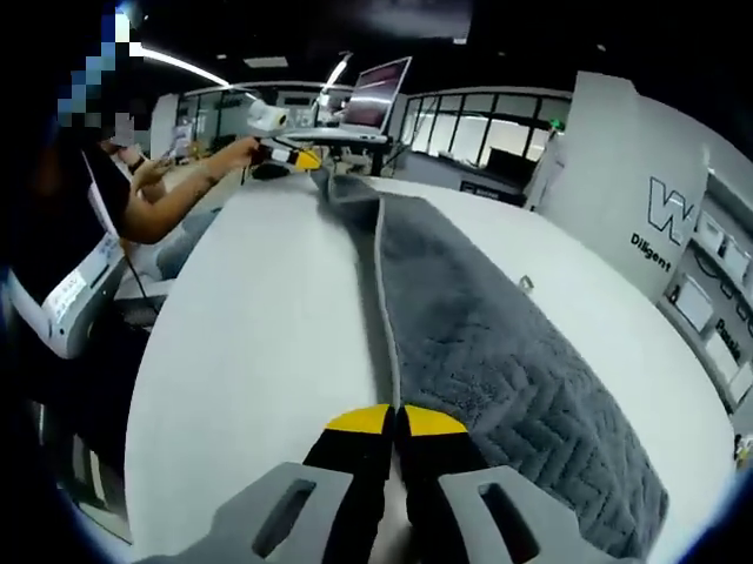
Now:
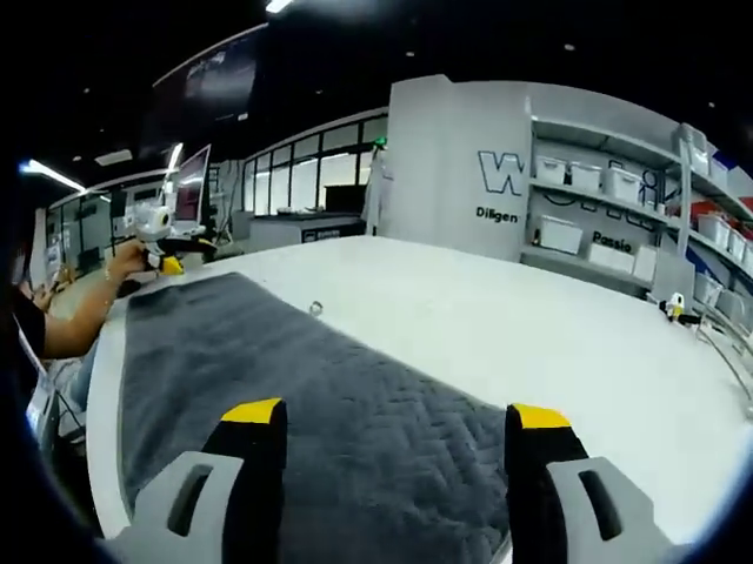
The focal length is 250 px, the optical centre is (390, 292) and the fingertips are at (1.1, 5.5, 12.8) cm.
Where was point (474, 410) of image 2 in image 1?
[649, 472]
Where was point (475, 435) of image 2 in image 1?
[644, 497]
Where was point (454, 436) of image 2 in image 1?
[637, 494]
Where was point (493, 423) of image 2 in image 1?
[655, 493]
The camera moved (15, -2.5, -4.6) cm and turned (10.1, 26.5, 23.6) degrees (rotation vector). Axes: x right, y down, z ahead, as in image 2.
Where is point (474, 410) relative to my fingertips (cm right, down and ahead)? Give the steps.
In image 1: (649, 472)
Lens distortion: too large to triangulate
Depth ≈ 21.0 cm
Right of the camera ≈ 8.0 cm
Down from the camera ≈ 11.2 cm
Offset = (right, down, depth) - fingertips = (8.0, 11.2, 21.0) - (1.1, 5.5, 12.8) = (6.9, 5.7, 8.2) cm
Between the fingers? no
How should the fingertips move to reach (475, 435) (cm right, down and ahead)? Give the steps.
In image 1: (644, 497)
Lens distortion: too large to triangulate
Depth ≈ 17.9 cm
Right of the camera ≈ 7.3 cm
Down from the camera ≈ 12.2 cm
Offset = (right, down, depth) - fingertips = (7.3, 12.2, 17.9) - (1.1, 5.5, 12.8) = (6.2, 6.7, 5.1) cm
Between the fingers? no
